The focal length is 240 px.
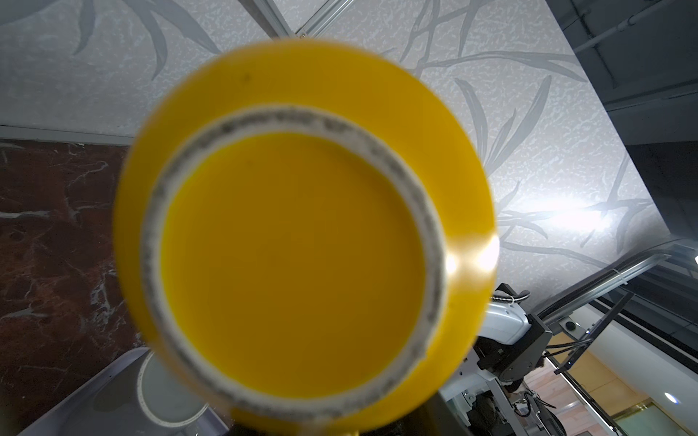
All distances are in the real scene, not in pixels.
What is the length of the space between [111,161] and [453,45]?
0.813 meters

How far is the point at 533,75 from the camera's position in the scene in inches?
25.50

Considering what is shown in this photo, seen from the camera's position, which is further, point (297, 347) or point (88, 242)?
point (88, 242)

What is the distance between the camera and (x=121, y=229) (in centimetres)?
5.7

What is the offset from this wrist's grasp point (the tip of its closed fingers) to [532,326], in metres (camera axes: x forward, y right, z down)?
(0.266, 0.274, 0.099)

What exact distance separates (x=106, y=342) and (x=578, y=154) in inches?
41.38

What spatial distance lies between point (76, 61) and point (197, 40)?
0.188 metres

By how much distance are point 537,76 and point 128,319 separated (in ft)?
3.227

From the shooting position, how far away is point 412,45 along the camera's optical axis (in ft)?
2.164

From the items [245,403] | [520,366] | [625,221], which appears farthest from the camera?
[625,221]

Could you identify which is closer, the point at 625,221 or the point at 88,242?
the point at 88,242

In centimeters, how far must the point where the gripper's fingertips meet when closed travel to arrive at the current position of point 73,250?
42.7

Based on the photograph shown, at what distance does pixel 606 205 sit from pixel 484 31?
571 mm

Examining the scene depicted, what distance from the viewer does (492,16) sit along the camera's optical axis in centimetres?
63.0

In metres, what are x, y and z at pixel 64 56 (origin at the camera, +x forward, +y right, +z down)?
(0.342, -0.397, -0.211)

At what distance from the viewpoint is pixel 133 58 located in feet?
1.350

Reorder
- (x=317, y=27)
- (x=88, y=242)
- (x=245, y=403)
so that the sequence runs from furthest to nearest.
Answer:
1. (x=317, y=27)
2. (x=88, y=242)
3. (x=245, y=403)

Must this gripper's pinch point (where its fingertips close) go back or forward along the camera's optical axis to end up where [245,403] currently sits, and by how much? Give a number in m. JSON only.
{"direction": "back", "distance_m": 0.041}

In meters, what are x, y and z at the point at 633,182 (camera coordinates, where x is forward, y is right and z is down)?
(0.677, 0.793, -0.091)

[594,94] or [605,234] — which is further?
[605,234]

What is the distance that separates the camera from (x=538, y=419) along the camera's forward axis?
2.198 ft

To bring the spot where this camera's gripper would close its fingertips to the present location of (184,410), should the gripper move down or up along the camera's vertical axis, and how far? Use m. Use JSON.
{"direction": "down", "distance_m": 0.114}

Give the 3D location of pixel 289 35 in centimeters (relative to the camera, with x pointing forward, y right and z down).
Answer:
(57.8, -13.8, -40.3)

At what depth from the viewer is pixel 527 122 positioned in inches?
26.42

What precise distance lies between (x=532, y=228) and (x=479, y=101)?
383 mm

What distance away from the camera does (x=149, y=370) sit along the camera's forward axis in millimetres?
218

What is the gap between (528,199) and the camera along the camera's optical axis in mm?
711
